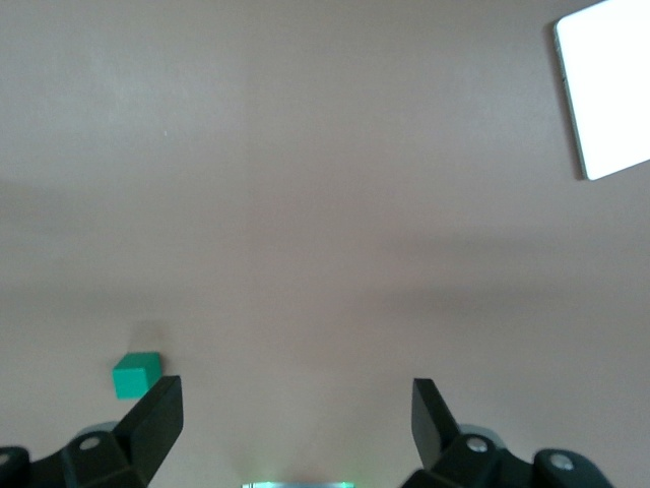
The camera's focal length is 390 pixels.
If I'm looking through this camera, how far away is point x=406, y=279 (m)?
0.593 meters
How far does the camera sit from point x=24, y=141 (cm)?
52.5 centimeters
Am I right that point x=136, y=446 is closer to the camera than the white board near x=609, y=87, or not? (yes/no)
yes
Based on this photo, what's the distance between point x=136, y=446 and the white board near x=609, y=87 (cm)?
67.1 centimeters
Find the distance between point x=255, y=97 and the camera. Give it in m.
0.524 meters
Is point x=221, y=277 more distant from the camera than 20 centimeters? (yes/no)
yes
